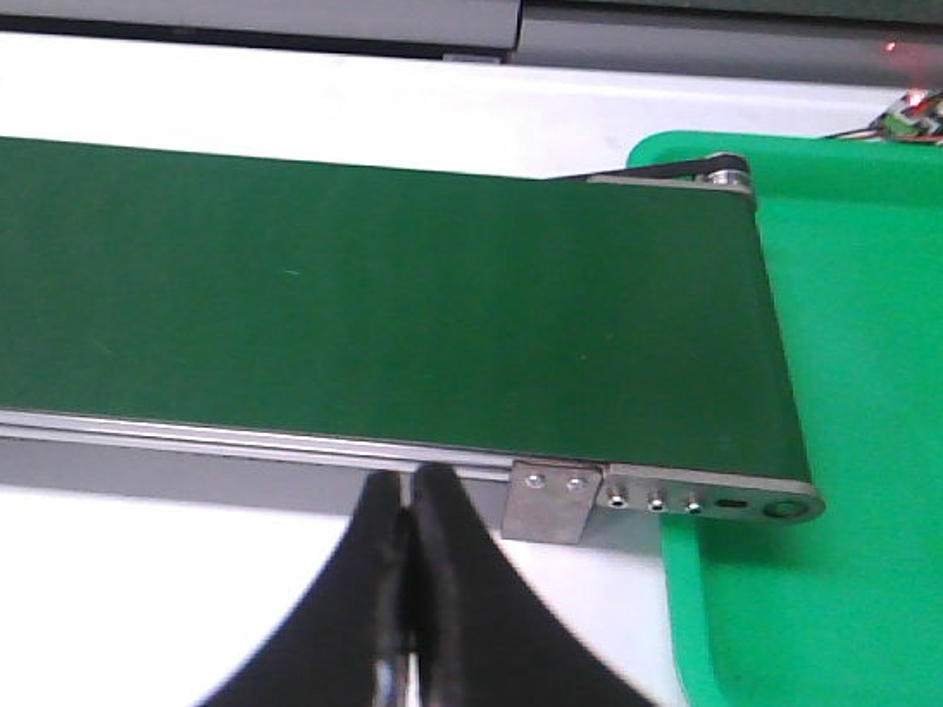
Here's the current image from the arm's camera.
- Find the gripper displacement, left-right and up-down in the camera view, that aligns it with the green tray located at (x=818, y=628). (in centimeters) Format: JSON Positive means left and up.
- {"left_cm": -16.3, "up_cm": -17.5}
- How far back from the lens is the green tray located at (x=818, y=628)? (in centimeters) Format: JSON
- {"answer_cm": 34.7}
